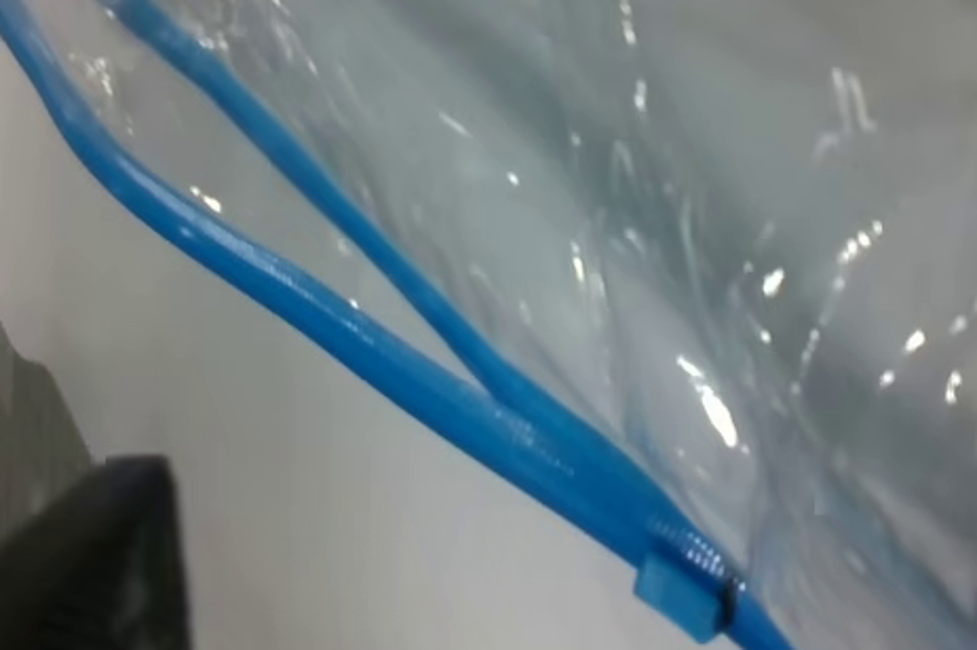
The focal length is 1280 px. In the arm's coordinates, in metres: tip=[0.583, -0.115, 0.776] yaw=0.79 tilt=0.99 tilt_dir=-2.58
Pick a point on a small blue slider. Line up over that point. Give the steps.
Small blue slider: at (682, 594)
Spot straight below the gripper: (902, 430)
Offset right in the image ≈ -0.008 m
Offset up in the image ≈ -0.016 m
Image right, in the arm's axes = (cos(yaw), sin(yaw)) = (cos(0.79), sin(0.79)) = (0.704, 0.710)
Image up, in the arm's axes = (-sin(yaw), cos(yaw)) = (-0.710, 0.704)
Move = offset right × image right + offset up × image up = -0.008 × (0.704, 0.710) + (-0.016) × (-0.710, 0.704) = (0.006, -0.017) m
New position = tip + move = (0.583, -0.115) + (0.006, -0.017) = (0.589, -0.132) m
Distance to move = √(0.006² + (-0.017)²) = 0.018 m
Lined up before the move (within 0.02 m)? 0.018 < 0.02, so yes
